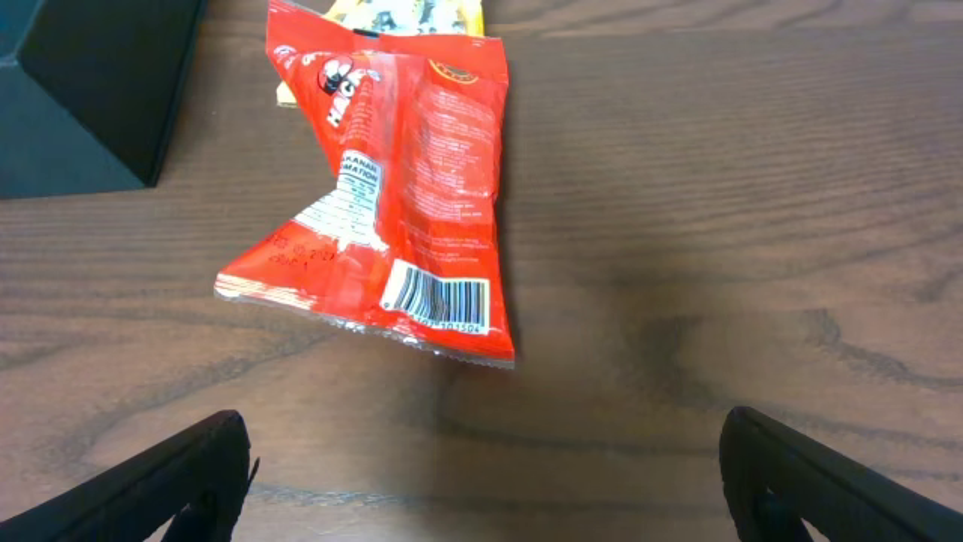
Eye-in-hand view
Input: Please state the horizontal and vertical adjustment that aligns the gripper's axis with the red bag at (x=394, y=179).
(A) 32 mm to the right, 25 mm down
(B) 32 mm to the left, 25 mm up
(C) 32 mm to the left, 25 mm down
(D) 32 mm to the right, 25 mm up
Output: (B)
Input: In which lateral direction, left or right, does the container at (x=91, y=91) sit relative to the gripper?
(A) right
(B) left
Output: (B)
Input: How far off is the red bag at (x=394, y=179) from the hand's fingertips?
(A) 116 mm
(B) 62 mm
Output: (A)
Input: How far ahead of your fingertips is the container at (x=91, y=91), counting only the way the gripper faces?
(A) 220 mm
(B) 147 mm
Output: (B)
